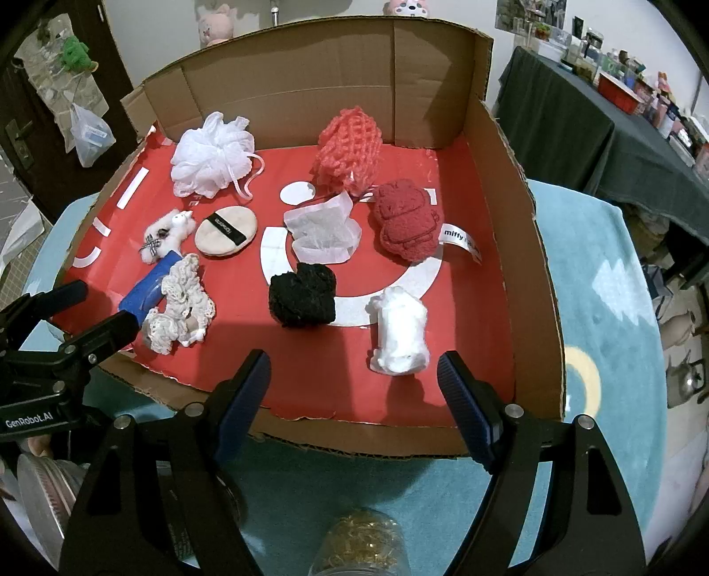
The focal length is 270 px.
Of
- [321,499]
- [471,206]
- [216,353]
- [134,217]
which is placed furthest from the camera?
[134,217]

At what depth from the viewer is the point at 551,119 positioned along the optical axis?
0.52 metres

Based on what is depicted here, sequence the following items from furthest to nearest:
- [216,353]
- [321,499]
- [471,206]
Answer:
[471,206] > [216,353] > [321,499]

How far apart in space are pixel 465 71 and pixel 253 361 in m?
0.26

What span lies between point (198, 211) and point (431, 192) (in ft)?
0.72

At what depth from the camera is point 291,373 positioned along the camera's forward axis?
153mm

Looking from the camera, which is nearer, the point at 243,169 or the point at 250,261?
the point at 250,261

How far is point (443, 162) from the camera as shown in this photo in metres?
0.23

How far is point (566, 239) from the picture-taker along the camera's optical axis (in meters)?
0.19

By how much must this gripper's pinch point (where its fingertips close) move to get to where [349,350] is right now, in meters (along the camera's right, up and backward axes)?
(-0.002, -0.003, -0.029)

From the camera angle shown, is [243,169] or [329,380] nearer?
[329,380]

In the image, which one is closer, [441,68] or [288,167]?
[441,68]

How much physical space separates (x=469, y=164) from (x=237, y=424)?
23.5cm

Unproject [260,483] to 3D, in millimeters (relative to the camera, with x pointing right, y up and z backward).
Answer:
(-54, -119, -123)

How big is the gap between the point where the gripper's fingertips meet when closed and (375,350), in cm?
2.0

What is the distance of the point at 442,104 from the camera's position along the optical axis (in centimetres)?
20.1

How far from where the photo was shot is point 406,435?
0.387 feet

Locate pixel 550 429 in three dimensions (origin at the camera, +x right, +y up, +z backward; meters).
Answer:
(0.063, -0.047, -0.061)

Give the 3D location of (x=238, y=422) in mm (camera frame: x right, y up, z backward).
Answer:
(-36, -44, -74)

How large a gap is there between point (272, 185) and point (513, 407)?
24.5cm

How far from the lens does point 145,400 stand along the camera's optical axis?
148mm

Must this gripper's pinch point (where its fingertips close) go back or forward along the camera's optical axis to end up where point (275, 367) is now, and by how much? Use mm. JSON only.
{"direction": "forward", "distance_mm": 26}

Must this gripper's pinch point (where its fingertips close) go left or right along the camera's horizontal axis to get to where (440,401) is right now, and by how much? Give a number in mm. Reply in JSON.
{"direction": "right", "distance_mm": 49}

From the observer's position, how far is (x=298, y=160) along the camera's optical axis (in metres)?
0.25

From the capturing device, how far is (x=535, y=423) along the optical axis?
6.0 cm

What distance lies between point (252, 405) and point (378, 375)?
8.1 cm

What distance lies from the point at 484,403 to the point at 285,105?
0.28 m
